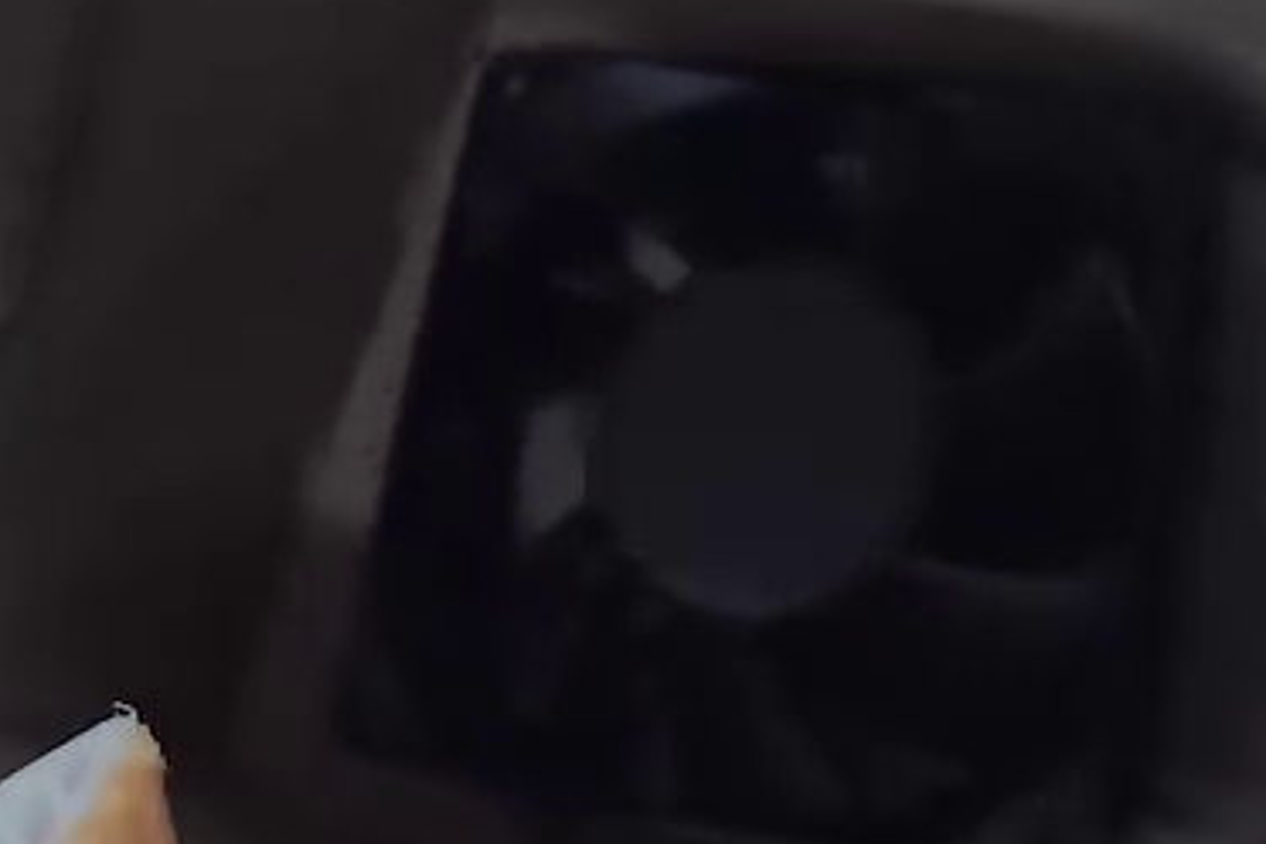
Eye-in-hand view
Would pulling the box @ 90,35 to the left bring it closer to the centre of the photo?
No
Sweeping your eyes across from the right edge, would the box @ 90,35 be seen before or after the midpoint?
After
